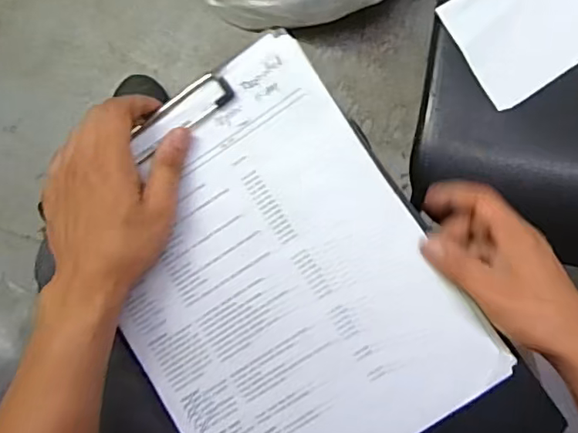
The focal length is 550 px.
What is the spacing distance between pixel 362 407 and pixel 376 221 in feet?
0.425

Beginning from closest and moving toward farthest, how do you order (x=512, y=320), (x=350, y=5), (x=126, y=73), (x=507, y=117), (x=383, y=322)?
(x=512, y=320), (x=383, y=322), (x=507, y=117), (x=350, y=5), (x=126, y=73)

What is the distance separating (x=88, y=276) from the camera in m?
0.375

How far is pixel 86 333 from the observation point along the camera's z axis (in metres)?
0.368

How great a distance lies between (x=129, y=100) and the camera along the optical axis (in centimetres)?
40.0

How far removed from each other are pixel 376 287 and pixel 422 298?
33 millimetres

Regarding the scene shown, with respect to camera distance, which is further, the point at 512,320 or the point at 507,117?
the point at 507,117

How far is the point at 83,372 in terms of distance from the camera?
0.370 meters

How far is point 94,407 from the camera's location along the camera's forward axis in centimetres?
38.1

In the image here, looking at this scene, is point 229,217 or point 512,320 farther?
point 229,217

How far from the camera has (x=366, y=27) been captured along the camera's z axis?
97.6 centimetres

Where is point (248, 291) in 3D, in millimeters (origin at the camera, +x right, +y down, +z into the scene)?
(-27, 53, 400)

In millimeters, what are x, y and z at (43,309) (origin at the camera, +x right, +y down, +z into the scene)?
(-156, 60, 380)

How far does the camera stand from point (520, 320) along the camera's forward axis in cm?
33.3

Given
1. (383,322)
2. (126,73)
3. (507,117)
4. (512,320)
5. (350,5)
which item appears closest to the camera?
(512,320)

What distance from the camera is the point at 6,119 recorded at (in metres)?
1.063

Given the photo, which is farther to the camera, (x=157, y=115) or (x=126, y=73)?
(x=126, y=73)

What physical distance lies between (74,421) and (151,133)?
0.199 meters

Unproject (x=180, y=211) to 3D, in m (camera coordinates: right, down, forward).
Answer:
(-0.076, -0.003, 0.409)

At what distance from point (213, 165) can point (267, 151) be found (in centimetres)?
4.0

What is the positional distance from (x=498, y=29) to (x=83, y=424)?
0.477m

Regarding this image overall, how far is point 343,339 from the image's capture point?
15.16 inches

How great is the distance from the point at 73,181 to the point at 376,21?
735 millimetres
